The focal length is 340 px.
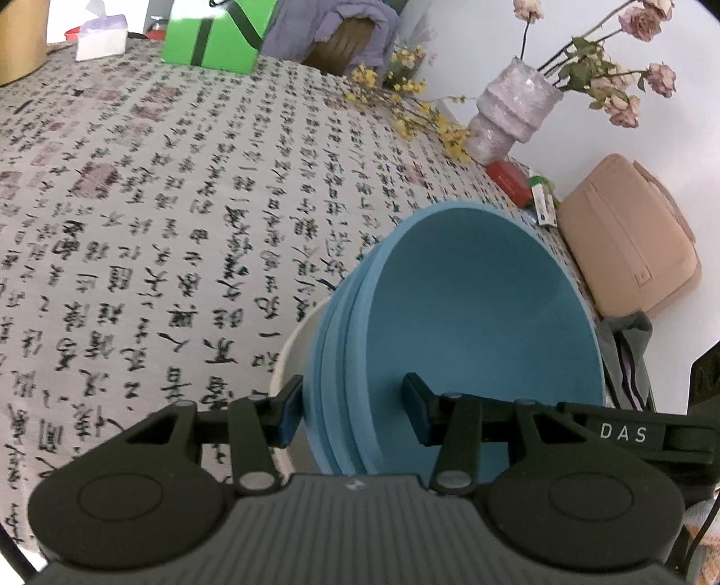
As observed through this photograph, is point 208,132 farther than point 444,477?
Yes

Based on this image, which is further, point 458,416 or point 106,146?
point 106,146

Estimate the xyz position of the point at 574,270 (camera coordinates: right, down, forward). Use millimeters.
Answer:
(460, -63, 604)

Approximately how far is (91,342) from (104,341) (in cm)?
1.2

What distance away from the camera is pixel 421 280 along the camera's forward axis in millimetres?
164

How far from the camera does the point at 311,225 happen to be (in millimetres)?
340

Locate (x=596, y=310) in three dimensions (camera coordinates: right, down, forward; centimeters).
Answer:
(48.6, 2.2, 55.7)

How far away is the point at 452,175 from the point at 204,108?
0.43 meters

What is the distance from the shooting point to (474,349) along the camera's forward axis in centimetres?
18.6

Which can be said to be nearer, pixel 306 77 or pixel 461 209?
pixel 461 209

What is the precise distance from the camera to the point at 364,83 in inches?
21.40

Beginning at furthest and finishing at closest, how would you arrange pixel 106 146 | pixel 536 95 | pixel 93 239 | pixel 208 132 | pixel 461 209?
pixel 536 95
pixel 208 132
pixel 106 146
pixel 93 239
pixel 461 209

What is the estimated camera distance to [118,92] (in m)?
0.33

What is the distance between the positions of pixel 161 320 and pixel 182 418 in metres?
0.17

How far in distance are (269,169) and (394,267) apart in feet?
0.92

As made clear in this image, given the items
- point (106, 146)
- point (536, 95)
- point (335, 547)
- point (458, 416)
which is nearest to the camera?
point (335, 547)

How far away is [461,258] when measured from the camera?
167 mm

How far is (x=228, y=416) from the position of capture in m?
0.09

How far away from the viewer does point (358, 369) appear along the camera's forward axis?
0.09 m

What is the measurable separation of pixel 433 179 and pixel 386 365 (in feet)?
1.45

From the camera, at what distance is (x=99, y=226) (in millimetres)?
232

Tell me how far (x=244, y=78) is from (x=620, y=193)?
2.492 ft

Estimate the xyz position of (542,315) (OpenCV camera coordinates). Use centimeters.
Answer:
(10.7, 0.9, 17.2)
